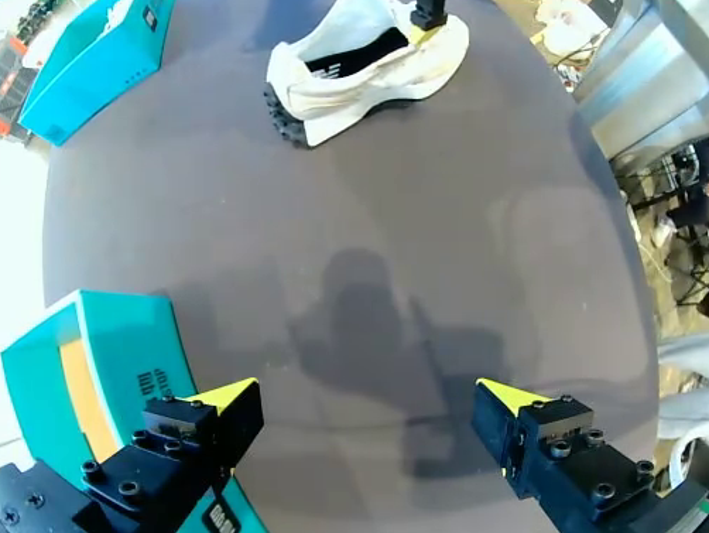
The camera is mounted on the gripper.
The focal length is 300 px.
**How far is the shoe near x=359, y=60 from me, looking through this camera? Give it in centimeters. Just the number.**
28.5

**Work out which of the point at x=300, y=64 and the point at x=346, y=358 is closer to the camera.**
point at x=300, y=64

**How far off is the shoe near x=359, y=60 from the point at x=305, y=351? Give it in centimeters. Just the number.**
32.9

